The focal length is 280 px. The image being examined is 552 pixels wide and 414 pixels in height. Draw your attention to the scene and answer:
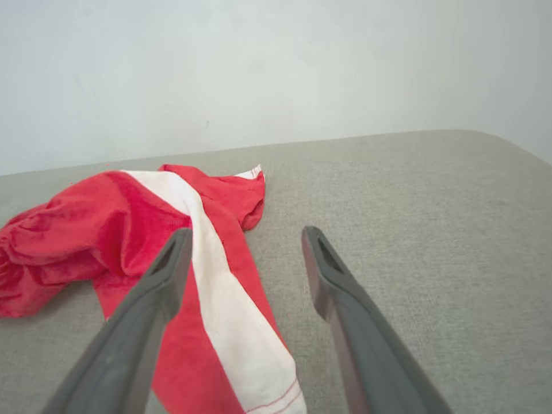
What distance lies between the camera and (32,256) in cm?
18.4

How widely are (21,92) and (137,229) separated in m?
0.69

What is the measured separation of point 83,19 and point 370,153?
2.011 ft

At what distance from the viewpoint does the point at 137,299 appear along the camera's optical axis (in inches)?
2.92

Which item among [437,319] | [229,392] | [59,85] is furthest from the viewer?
[59,85]

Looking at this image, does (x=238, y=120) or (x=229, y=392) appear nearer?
(x=229, y=392)

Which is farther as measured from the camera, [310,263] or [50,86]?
[50,86]

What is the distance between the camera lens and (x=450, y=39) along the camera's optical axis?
1.844 feet

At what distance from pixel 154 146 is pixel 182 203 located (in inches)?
20.48

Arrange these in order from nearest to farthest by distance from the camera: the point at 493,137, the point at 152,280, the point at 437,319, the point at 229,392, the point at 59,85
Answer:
1. the point at 152,280
2. the point at 229,392
3. the point at 437,319
4. the point at 493,137
5. the point at 59,85

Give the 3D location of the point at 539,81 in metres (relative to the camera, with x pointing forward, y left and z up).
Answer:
(0.589, -0.522, 0.248)

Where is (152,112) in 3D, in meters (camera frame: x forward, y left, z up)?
(0.639, 0.279, 0.213)

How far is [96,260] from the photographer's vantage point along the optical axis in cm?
20.5

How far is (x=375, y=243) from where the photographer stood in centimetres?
23.9

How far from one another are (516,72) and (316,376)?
28.08 inches

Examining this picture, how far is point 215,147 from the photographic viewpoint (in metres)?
0.67

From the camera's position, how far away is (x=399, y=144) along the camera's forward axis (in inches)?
16.29

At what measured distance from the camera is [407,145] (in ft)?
1.35

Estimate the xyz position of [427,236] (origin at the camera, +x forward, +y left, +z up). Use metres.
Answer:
(0.242, -0.126, -0.025)

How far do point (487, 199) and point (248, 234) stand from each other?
0.760 feet

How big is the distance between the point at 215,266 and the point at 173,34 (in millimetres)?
554

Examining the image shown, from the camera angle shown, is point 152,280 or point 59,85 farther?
point 59,85

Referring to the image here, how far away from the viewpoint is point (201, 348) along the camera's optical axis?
16.0 cm
